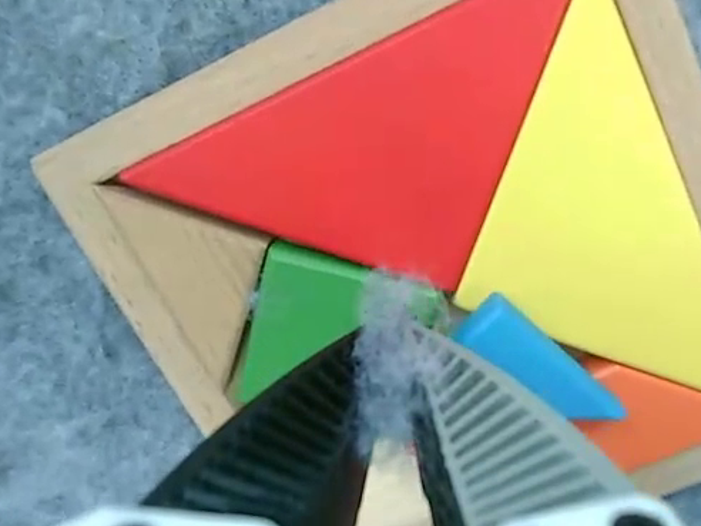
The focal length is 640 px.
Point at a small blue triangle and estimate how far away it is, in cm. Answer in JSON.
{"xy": [530, 357], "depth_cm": 11.9}
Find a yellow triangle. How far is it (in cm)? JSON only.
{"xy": [599, 220], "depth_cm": 12.1}
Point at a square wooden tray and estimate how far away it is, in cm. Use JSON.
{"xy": [174, 264], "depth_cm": 12.6}
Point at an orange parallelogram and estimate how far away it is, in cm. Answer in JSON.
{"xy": [657, 412], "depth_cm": 13.1}
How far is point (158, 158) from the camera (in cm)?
12.0
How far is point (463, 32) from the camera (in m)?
0.112
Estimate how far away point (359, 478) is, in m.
0.107
